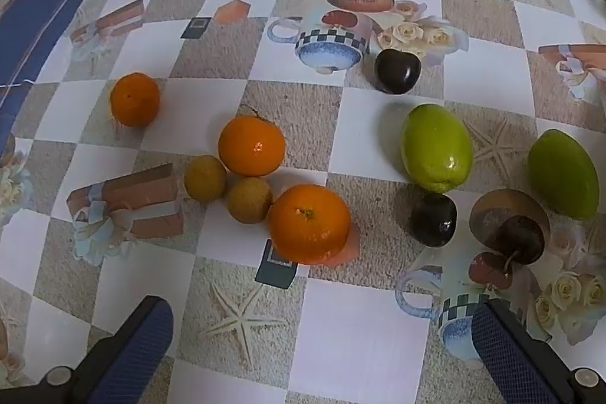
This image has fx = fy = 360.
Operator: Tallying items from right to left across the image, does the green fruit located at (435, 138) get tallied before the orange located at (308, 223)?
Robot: Yes.
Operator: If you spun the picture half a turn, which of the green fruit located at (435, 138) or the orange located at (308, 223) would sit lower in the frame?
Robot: The green fruit.
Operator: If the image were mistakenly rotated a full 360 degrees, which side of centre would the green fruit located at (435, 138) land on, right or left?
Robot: Right.
